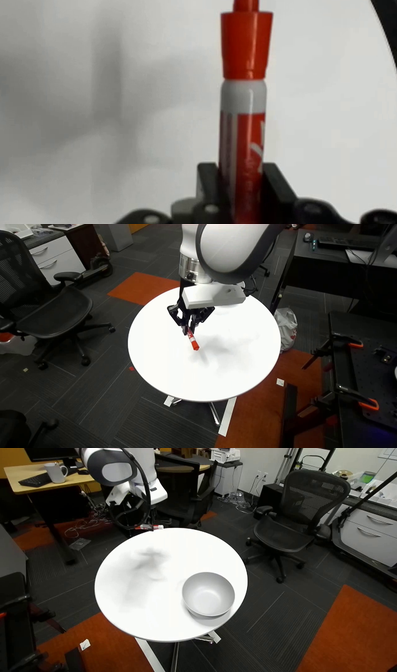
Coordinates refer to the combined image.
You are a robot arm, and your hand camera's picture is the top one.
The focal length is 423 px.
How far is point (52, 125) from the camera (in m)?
0.257
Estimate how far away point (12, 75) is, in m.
0.243
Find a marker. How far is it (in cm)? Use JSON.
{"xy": [243, 96], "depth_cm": 14.6}
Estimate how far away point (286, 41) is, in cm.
27.8
